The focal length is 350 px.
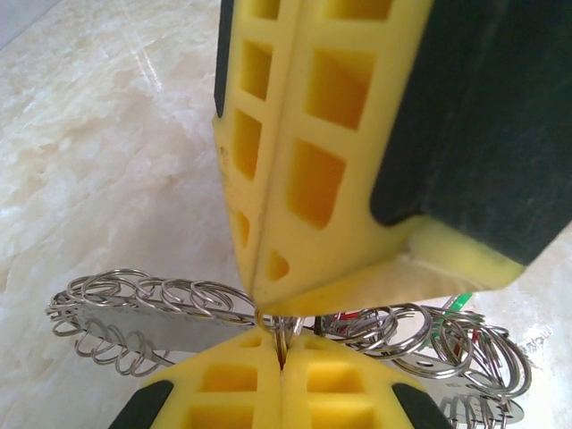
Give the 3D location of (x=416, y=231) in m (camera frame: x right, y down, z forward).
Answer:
(0.013, 0.001, 0.034)

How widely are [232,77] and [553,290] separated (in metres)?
0.23

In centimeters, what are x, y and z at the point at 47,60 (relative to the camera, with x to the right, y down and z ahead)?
(-29.0, -19.6, 43.4)

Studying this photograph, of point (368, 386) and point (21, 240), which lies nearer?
point (368, 386)

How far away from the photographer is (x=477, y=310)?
20.1 centimetres

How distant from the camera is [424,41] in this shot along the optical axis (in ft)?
0.10

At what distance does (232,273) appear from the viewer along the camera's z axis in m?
0.23

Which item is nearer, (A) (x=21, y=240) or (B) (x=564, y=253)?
(B) (x=564, y=253)

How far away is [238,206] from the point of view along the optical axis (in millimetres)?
66

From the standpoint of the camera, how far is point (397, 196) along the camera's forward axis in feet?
0.11

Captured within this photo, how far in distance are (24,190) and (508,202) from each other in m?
0.37

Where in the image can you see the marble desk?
(80, 134)

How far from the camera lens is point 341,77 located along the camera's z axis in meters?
0.04

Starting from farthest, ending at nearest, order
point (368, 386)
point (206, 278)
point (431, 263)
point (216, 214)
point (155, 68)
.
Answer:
point (155, 68) → point (216, 214) → point (206, 278) → point (368, 386) → point (431, 263)

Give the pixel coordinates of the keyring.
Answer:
[179, 299]

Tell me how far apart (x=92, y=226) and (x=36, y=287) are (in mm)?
57

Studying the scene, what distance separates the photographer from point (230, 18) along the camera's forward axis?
64 mm

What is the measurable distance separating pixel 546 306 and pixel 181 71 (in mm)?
380

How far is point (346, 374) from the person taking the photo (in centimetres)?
7.2
